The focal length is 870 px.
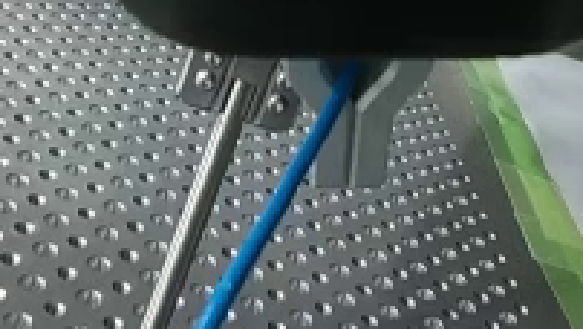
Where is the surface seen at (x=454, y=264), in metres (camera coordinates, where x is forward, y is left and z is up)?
(0.421, -0.078, -0.047)

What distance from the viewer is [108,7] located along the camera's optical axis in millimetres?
550

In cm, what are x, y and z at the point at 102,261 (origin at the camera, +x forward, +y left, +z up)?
(33.0, 7.1, -3.6)

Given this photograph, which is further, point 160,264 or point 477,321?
point 477,321

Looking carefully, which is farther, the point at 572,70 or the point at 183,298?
the point at 572,70

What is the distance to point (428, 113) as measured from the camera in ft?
1.91

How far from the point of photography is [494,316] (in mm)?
394

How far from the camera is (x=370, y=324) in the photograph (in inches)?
14.14

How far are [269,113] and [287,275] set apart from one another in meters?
0.15

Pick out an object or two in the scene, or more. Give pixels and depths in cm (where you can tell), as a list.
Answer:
- blue cable [255, 238]
- plain metal post [189, 232]: 24.5 cm

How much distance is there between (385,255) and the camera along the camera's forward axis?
1.327ft

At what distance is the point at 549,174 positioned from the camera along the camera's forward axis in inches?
22.24

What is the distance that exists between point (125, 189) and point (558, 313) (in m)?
0.21

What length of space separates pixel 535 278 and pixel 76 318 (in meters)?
0.24

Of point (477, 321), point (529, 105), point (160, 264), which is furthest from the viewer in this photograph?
point (529, 105)

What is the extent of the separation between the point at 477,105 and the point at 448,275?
0.25m

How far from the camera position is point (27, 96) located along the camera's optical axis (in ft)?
1.36

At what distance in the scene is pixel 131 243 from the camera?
34.4 cm
